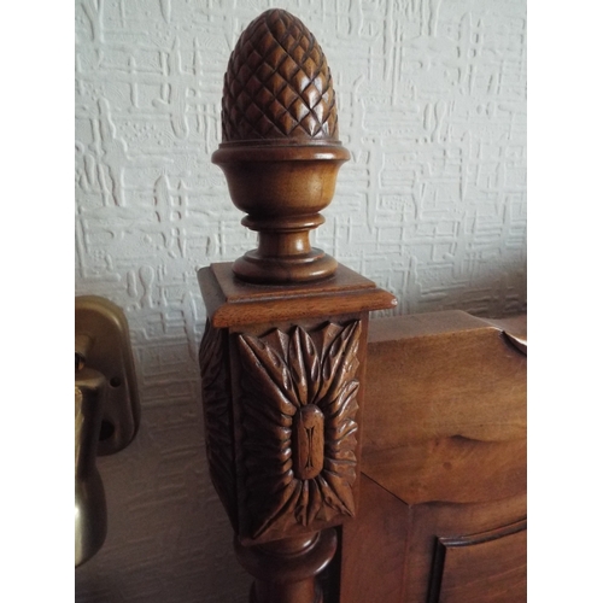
The span of the brass handle along its longest direction is 13.7 cm.
The scene depth at the brass handle is 48.0 cm.
